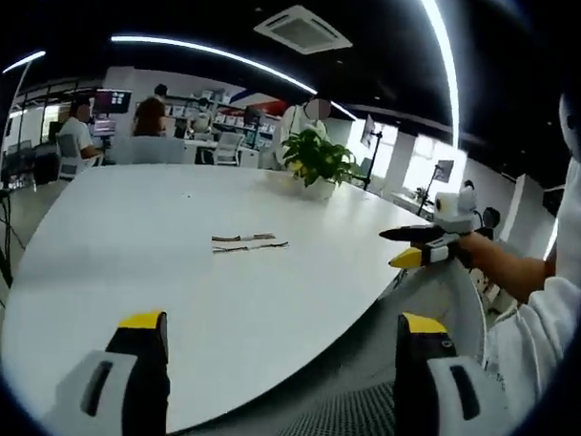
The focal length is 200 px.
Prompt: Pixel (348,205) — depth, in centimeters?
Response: 107.8 cm

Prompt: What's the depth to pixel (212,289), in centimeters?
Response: 27.9 cm

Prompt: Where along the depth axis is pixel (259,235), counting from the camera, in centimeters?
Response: 49.4 cm

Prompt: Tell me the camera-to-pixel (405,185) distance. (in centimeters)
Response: 482.7 cm

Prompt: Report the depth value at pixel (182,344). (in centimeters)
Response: 17.5 cm

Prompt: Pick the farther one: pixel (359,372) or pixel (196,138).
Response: pixel (196,138)

